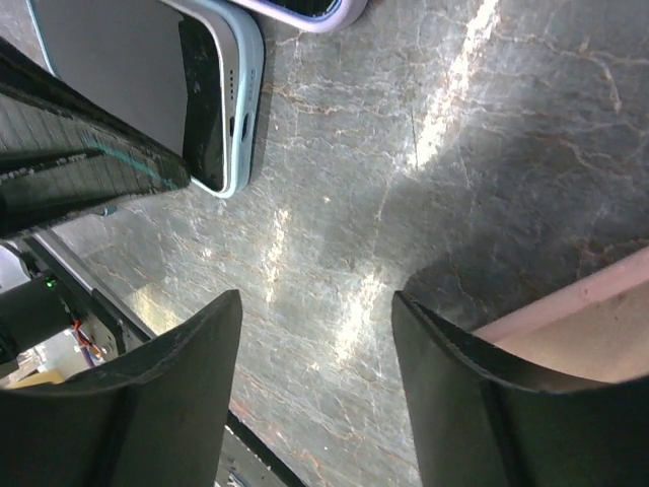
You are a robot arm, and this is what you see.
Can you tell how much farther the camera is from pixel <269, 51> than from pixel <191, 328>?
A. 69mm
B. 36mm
B. 36mm
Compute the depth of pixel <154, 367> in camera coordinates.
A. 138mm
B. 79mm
B. 79mm
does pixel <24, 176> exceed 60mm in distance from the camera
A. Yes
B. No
A. Yes
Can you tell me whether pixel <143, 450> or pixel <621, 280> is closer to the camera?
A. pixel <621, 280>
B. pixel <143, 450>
B. pixel <143, 450>
